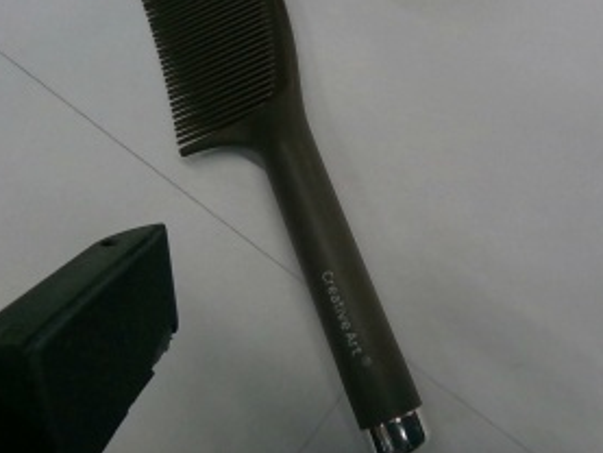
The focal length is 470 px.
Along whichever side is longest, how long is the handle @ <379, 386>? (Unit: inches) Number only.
4.0
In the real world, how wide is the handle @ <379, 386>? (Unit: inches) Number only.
0.7
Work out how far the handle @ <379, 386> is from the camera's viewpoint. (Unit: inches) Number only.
5.0
